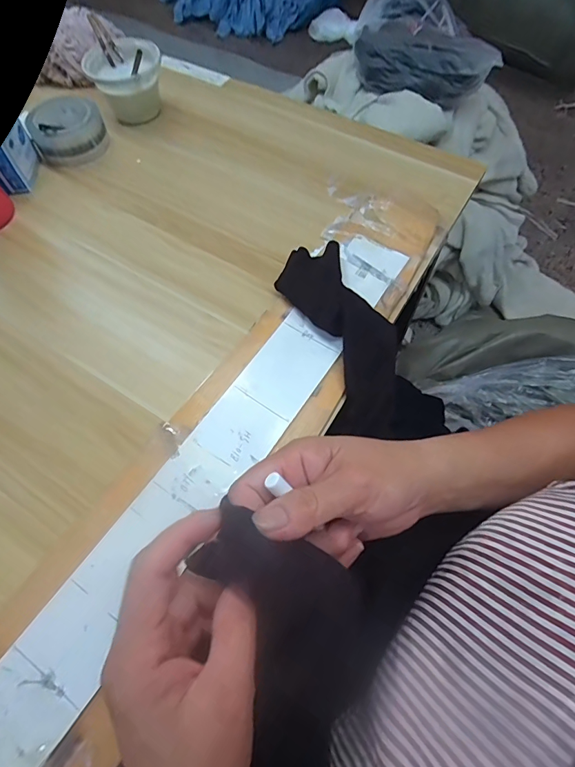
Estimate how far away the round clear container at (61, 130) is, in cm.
62.9
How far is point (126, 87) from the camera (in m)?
0.60
